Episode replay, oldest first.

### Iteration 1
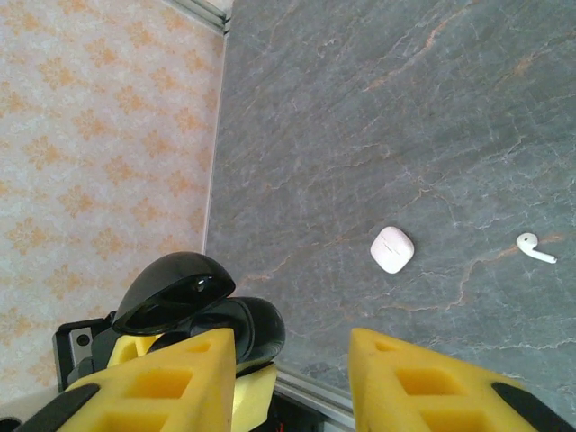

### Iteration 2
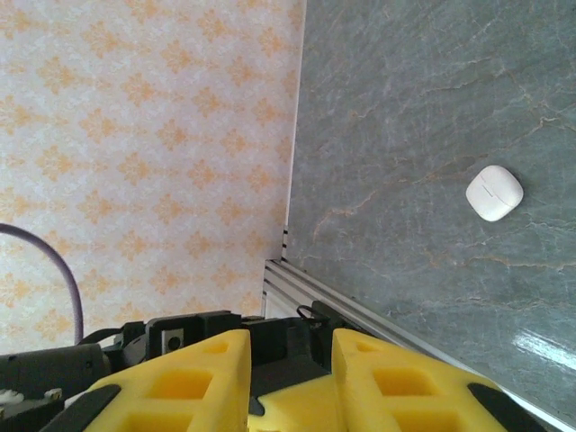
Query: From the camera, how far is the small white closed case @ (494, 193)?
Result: Roughly 31.8 centimeters
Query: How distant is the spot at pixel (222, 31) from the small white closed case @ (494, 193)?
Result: Roughly 58.8 centimeters
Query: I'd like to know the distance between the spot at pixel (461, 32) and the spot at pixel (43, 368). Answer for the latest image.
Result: Roughly 45.9 centimeters
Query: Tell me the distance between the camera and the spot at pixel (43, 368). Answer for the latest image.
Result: Roughly 19.1 centimeters
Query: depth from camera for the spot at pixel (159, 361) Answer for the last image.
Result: Roughly 7.2 centimeters
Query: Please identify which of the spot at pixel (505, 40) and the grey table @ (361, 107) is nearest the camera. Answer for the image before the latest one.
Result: The spot at pixel (505, 40)
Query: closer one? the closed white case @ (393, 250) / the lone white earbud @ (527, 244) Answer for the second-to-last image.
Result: The lone white earbud
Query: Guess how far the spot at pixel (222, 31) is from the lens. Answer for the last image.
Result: Roughly 68.0 centimeters
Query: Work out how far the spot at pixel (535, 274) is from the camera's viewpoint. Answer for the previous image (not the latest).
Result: Roughly 30.6 centimeters
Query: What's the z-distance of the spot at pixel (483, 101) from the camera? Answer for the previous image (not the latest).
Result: Roughly 35.8 centimeters
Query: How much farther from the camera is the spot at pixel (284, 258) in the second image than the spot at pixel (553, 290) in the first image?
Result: 46.1 centimeters
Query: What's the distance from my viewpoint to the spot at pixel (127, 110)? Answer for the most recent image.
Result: Roughly 62.2 centimeters
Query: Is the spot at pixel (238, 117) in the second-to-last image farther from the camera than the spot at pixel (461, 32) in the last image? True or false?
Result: True
